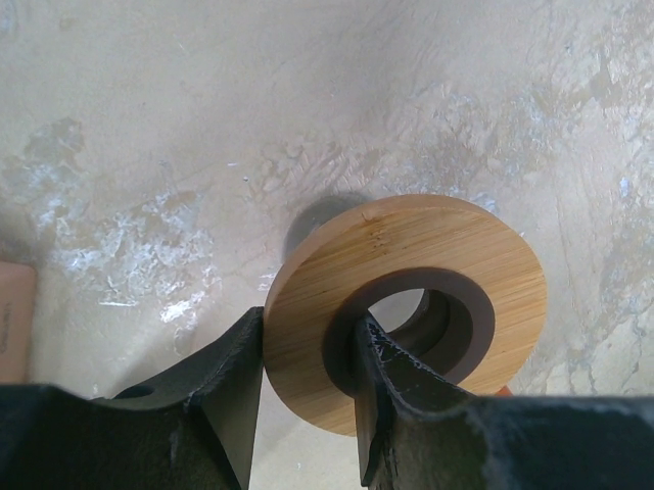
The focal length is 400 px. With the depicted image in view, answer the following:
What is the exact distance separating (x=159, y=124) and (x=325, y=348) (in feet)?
0.660

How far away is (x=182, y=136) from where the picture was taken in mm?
259

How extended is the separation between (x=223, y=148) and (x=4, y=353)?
18.3cm

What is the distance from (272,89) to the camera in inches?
10.35

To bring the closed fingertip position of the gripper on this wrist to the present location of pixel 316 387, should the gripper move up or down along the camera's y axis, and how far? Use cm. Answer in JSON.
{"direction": "down", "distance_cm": 2.4}

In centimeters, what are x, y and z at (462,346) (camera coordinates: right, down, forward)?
(4.7, 3.6, 14.4)

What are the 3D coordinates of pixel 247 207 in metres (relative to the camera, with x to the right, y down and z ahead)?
(-0.058, -0.028, 0.273)

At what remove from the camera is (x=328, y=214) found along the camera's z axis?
282mm

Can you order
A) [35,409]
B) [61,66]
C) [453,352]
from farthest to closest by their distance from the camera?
[61,66]
[453,352]
[35,409]

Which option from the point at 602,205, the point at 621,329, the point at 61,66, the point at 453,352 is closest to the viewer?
the point at 453,352

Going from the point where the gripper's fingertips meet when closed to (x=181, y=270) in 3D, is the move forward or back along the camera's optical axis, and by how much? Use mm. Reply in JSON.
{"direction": "forward", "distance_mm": 124}

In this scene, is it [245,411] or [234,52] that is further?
[234,52]

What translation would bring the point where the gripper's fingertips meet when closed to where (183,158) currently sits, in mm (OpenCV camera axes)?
(-90, -84, 113)

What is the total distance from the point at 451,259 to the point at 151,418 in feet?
0.314

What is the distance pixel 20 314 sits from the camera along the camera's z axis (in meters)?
0.248

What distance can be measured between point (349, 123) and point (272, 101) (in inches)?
2.14

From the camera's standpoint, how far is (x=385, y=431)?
75 millimetres

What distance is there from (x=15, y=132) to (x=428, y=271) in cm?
26.8

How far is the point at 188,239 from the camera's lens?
270 mm

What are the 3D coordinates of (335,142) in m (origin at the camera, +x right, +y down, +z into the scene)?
(0.002, -0.073, 0.275)

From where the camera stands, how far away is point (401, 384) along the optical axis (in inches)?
3.09

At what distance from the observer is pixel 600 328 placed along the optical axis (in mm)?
333

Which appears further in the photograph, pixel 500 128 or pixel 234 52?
pixel 500 128

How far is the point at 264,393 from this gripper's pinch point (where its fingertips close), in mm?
175

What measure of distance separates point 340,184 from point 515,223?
0.460 ft

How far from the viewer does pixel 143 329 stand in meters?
0.275

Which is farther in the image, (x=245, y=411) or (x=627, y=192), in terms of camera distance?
(x=627, y=192)
